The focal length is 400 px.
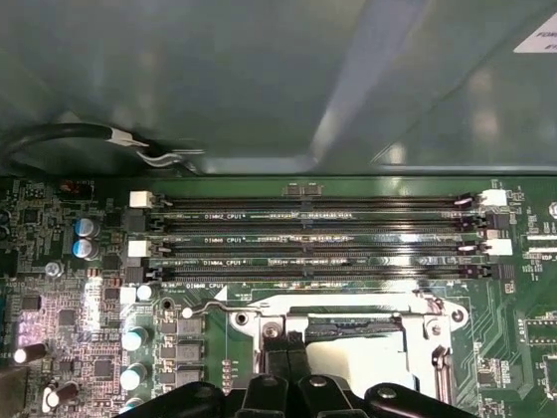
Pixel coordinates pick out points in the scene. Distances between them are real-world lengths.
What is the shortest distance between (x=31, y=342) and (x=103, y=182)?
0.244 ft

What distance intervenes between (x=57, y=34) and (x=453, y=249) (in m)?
0.167

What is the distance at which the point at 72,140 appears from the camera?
130 millimetres

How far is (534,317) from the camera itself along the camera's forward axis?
0.179m

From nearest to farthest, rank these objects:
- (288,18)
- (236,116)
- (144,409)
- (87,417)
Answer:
1. (288,18)
2. (144,409)
3. (236,116)
4. (87,417)

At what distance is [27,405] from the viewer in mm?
159

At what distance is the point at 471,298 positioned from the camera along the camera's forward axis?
0.585 ft

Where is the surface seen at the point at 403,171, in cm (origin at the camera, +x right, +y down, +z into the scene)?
(5.6, -1.7, 18.1)

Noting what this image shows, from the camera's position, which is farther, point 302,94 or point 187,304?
point 187,304

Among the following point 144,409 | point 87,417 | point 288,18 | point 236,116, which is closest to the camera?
point 288,18

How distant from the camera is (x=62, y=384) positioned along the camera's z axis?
0.161 meters

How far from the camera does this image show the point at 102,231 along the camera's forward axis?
0.563 feet

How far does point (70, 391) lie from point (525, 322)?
196mm

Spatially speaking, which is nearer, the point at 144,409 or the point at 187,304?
the point at 144,409

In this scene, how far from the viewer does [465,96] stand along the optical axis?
0.106 meters

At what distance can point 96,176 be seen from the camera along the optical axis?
0.175m

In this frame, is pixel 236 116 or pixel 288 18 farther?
pixel 236 116

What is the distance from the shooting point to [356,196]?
0.590 ft

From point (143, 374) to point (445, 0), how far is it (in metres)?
0.164

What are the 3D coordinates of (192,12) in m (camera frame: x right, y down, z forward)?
(-0.017, -0.038, 0.074)

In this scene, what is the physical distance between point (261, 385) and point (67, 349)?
10.1 cm

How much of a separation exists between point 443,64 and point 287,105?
4.3 centimetres

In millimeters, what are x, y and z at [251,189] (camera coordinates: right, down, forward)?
(-12, -9, 178)
